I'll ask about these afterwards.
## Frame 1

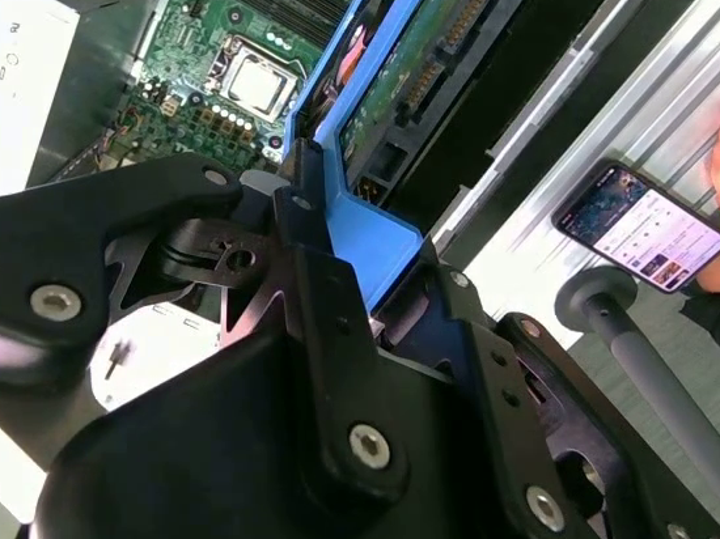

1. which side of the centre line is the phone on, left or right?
Right.
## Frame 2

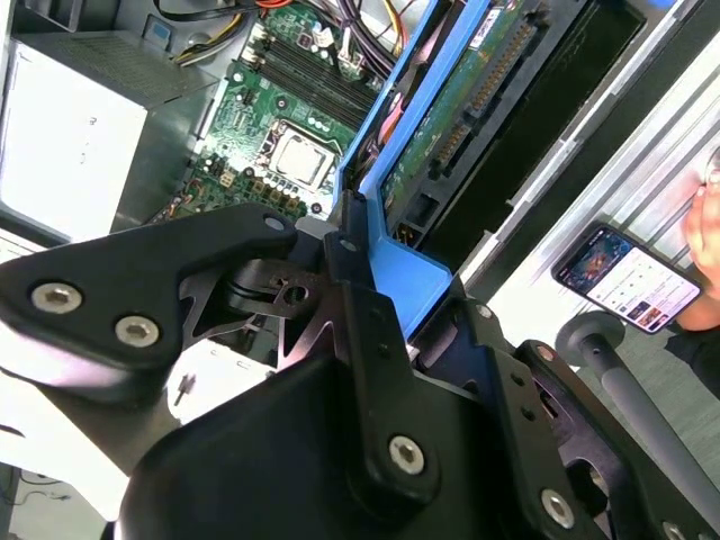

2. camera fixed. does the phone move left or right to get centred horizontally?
Left.
